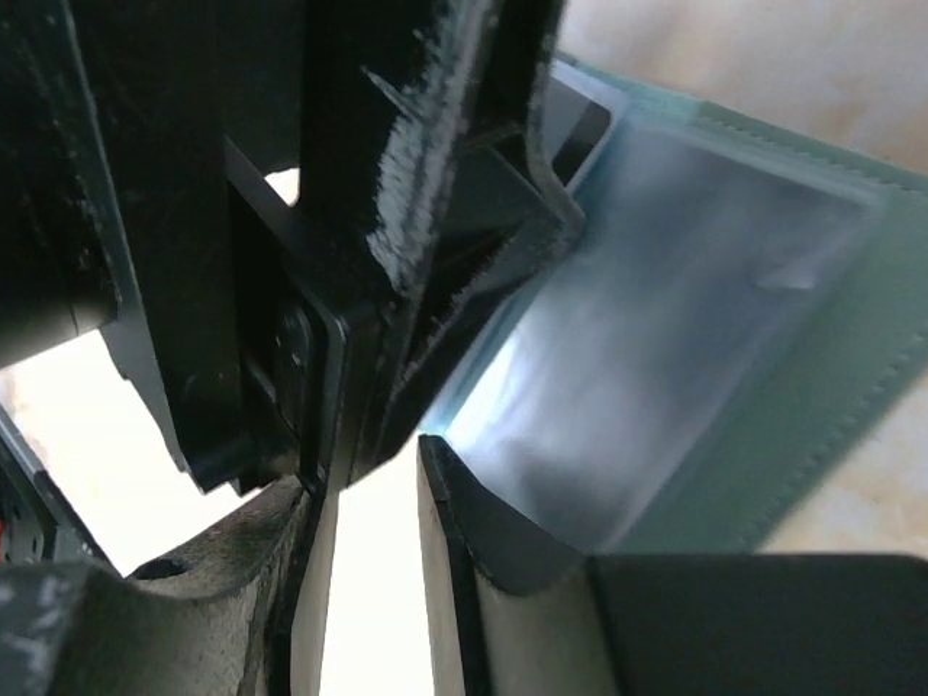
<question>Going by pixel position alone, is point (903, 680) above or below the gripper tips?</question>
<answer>Below</answer>
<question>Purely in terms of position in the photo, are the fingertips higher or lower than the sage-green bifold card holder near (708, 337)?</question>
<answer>Lower</answer>
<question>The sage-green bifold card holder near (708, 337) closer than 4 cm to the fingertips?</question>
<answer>No</answer>
